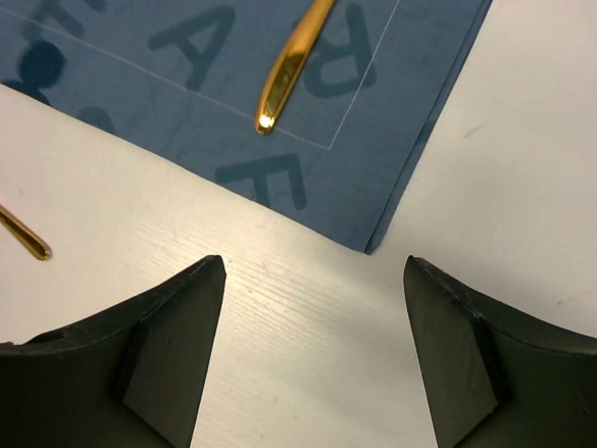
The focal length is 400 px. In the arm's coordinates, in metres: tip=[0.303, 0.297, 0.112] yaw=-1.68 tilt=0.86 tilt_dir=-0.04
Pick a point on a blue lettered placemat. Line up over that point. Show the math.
Blue lettered placemat: at (157, 54)
Going straight down, the gripper lands at: (329, 241)
Error right in the picture ≈ -0.112 m
Error up in the picture ≈ 0.125 m
Picture right, in the arm's axes = (cos(yaw), sin(yaw)) = (cos(-1.68), sin(-1.68)) = (-0.109, -0.994)
Picture up, in the arm's axes = (-sin(yaw), cos(yaw)) = (0.994, -0.109)
Move = error right × picture right + error up × picture up = -0.112 × (-0.109, -0.994) + 0.125 × (0.994, -0.109) = (0.136, 0.098) m
Goal = tip + move = (0.303, 0.297) + (0.136, 0.098) = (0.439, 0.395) m
Distance to move = √(0.136² + 0.098²) = 0.168 m
Already lined up (within 0.02 m)? 0.168 ≥ 0.02, so no
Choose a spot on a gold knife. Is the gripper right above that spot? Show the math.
Gold knife: at (278, 80)
Going straight down, the gripper lands at: (329, 241)
Error right in the picture ≈ -0.031 m
Error up in the picture ≈ 0.103 m
Picture right, in the arm's axes = (cos(yaw), sin(yaw)) = (cos(-1.68), sin(-1.68)) = (-0.109, -0.994)
Picture up, in the arm's axes = (-sin(yaw), cos(yaw)) = (0.994, -0.109)
Move = error right × picture right + error up × picture up = -0.031 × (-0.109, -0.994) + 0.103 × (0.994, -0.109) = (0.106, 0.020) m
Goal = tip + move = (0.303, 0.297) + (0.106, 0.020) = (0.409, 0.317) m
Distance to move = √(0.106² + 0.020²) = 0.108 m
Lined up (within 0.02 m)? 0.108 ≥ 0.02, so no
